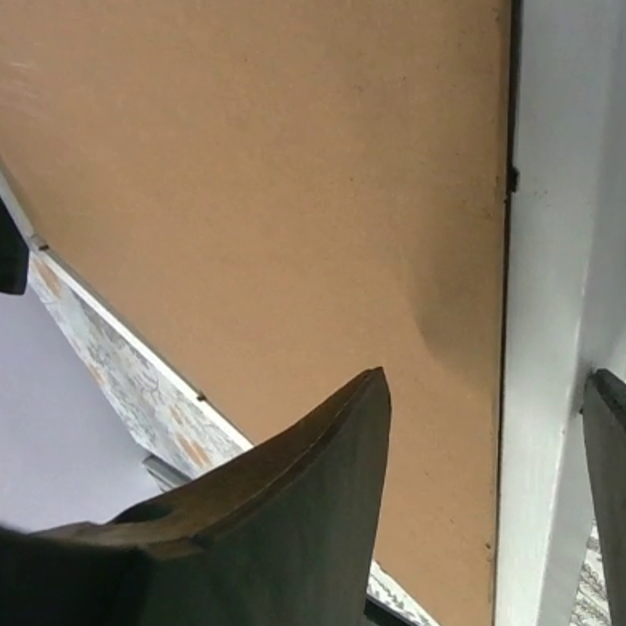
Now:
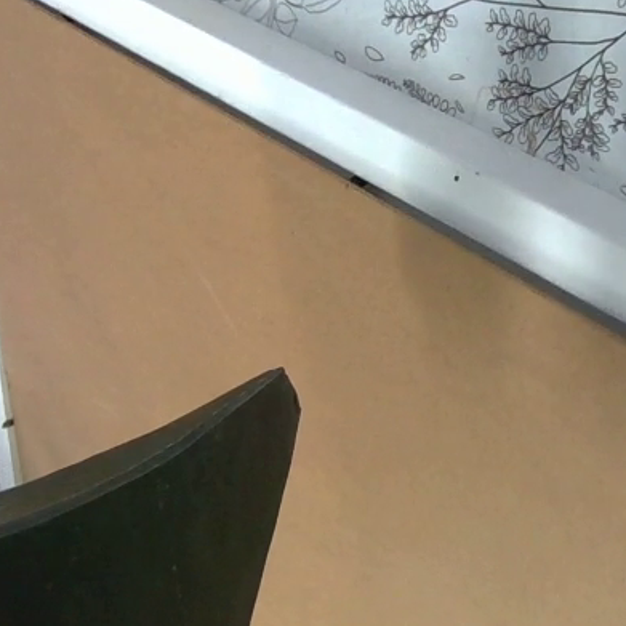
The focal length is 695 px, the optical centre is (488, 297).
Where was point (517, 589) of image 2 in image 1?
[220, 56]
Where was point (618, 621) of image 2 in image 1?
[275, 7]
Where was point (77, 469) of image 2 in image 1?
on the gripper
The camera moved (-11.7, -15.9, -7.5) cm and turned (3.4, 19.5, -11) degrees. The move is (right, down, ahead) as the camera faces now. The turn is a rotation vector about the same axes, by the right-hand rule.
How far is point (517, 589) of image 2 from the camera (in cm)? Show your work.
In image 1: (220, 56)
Lens distortion: small
Without the rotation = (220, 56) rotated by (-3.4, -19.5, 11) degrees = (-31, -23)
Parallax in y = -23 - 589 = -612 px
Pixels from centre = -23 - 297 = -320 px
Depth = (focal length * move down - pixels from centre * move ahead) / parallax = (695 * (-15.9) - (-320) * (-7.5)) / (-612) = (-11050.5 - 2400) / (-612) = -13450.5 / (-612) = 22.0 cm
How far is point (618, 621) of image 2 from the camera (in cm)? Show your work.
In image 1: (275, 7)
Lens distortion: small
Without the rotation = (275, 7) rotated by (-3.4, -19.5, 11) degrees = (56, -54)
Parallax in y = -54 - 621 = -675 px
Pixels from centre = -54 - 297 = -351 px
Depth = (focal length * move down - pixels from centre * move ahead) / parallax = (695 * (-15.9) - (-351) * (-7.5)) / (-675) = (-11050.5 - 2632.5) / (-675) = -13683 / (-675) = 20.3 cm
